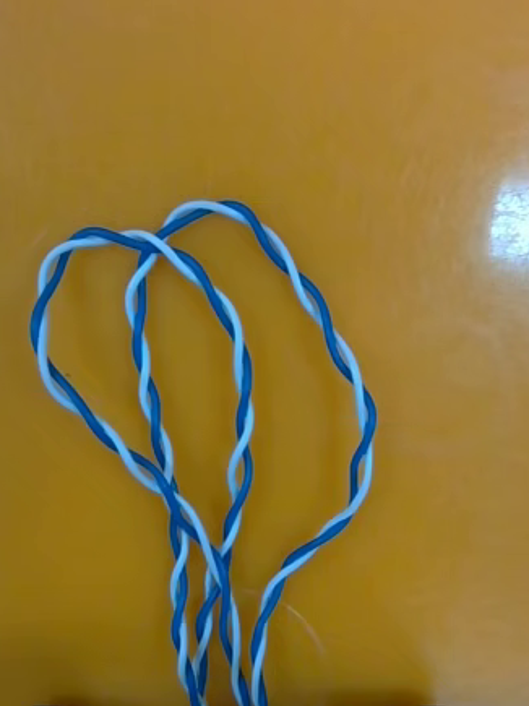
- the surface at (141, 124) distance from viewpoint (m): 0.085
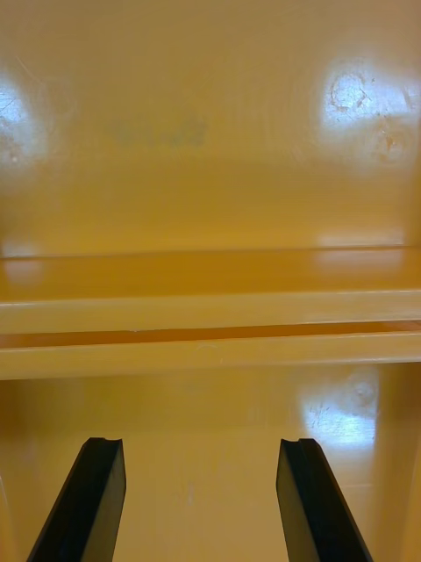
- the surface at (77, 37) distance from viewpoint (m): 0.171
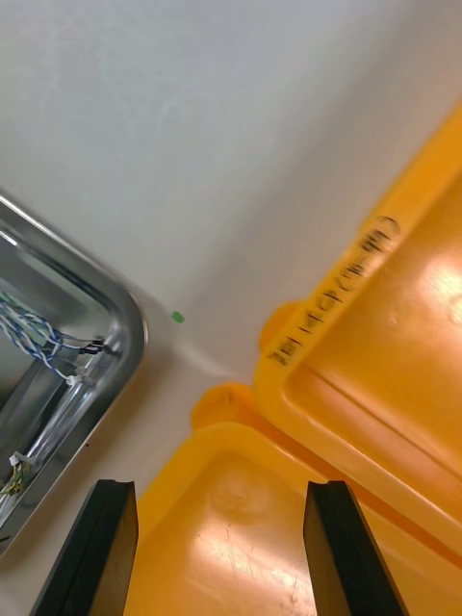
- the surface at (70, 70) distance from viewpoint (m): 0.210
